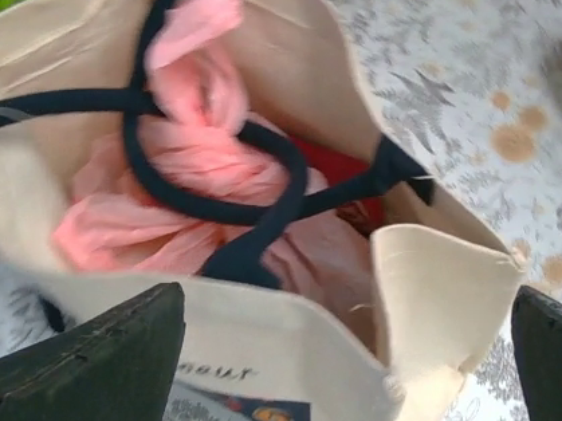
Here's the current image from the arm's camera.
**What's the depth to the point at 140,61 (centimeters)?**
35.9

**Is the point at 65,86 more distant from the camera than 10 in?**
Yes

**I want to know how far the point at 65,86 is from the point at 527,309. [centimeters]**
33.0

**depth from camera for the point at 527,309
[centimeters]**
12.7

